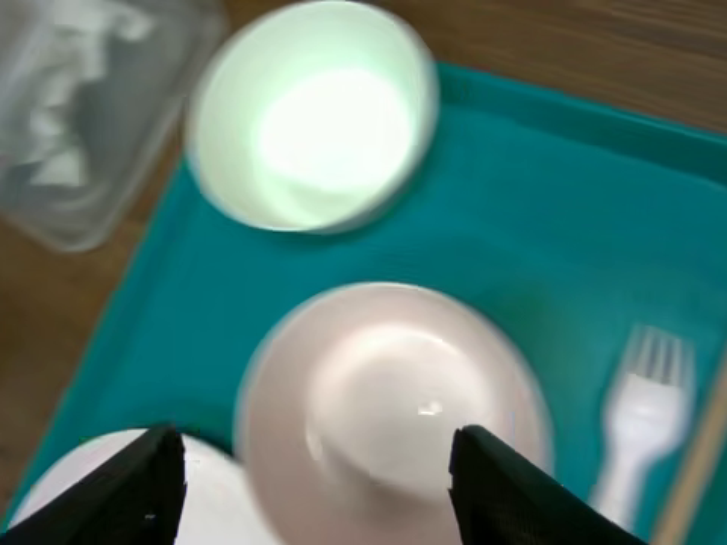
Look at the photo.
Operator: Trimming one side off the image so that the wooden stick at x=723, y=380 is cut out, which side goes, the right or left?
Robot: right
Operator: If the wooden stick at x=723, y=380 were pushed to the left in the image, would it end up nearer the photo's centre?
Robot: yes
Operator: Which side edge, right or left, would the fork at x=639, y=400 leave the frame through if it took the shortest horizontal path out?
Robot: right
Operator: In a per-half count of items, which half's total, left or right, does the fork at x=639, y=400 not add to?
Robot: left
